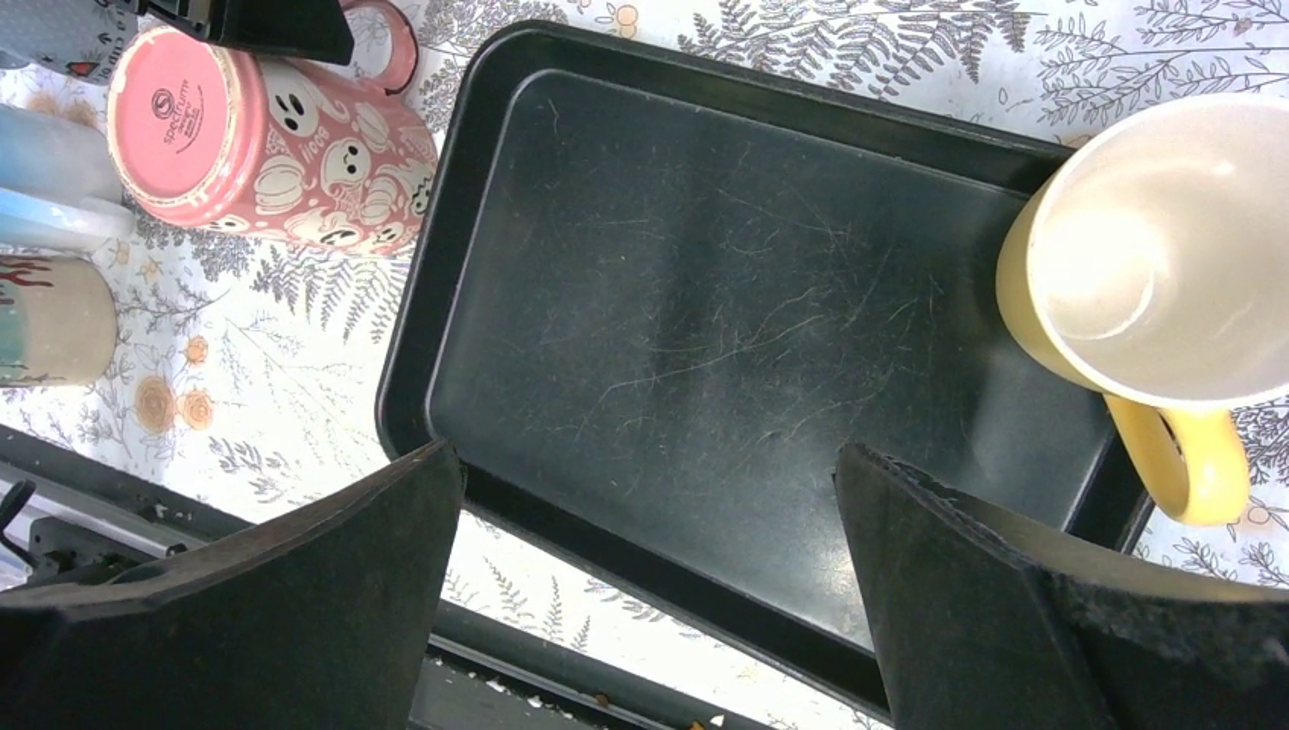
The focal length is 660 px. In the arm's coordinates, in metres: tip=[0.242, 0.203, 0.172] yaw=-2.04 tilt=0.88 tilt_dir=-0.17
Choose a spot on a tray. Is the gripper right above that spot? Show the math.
Tray: pixel (699, 307)
Going straight down, the gripper lands at: (772, 396)
Error right in the picture ≈ -0.035 m
Error up in the picture ≈ 0.042 m
Picture right, in the arm's axes = (cos(yaw), sin(yaw)) = (cos(-2.04), sin(-2.04)) = (-0.452, -0.892)
Picture up, in the arm's axes = (-sin(yaw), cos(yaw)) = (0.892, -0.452)
Move = error right × picture right + error up × picture up = -0.035 × (-0.452, -0.892) + 0.042 × (0.892, -0.452) = (0.053, 0.012) m
New position = tip + move = (0.242, 0.203) + (0.053, 0.012) = (0.295, 0.215) m
Distance to move = √(0.053² + 0.012²) = 0.054 m
Lined up (within 0.02 m)? 0.054 ≥ 0.02, so no
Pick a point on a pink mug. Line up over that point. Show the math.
Pink mug: pixel (266, 148)
Going straight down, the gripper lands at: (772, 396)
Error right in the picture ≈ -0.184 m
Error up in the picture ≈ 0.104 m
Picture right, in the arm's axes = (cos(yaw), sin(yaw)) = (cos(-2.04), sin(-2.04)) = (-0.452, -0.892)
Picture up, in the arm's axes = (-sin(yaw), cos(yaw)) = (0.892, -0.452)
Move = error right × picture right + error up × picture up = -0.184 × (-0.452, -0.892) + 0.104 × (0.892, -0.452) = (0.176, 0.117) m
New position = tip + move = (0.242, 0.203) + (0.176, 0.117) = (0.418, 0.320) m
Distance to move = √(0.176² + 0.117²) = 0.211 m
Lined up before the move (within 0.02 m)? 0.211 ≥ 0.02, so no
